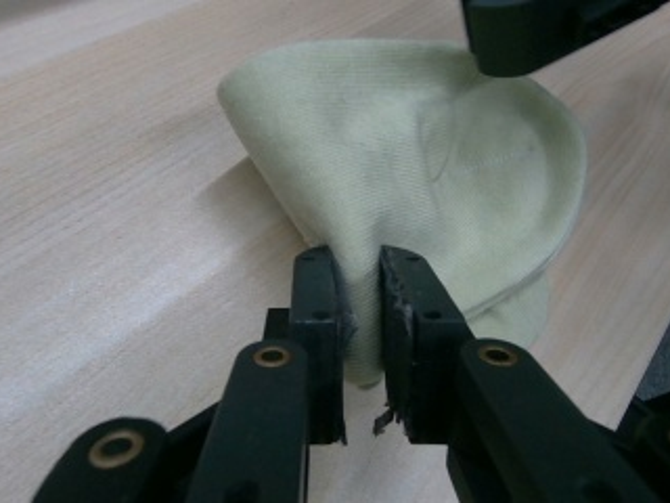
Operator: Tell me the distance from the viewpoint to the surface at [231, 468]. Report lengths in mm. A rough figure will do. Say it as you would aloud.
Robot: Forty-nine millimetres.
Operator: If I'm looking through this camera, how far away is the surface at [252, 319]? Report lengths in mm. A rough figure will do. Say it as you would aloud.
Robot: One hundred seventeen millimetres.
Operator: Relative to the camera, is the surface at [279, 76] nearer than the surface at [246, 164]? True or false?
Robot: True.
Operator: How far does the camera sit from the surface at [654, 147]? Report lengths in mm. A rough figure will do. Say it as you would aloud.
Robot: Two hundred three millimetres.
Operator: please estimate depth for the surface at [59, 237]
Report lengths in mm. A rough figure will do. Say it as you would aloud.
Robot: One hundred ten millimetres.
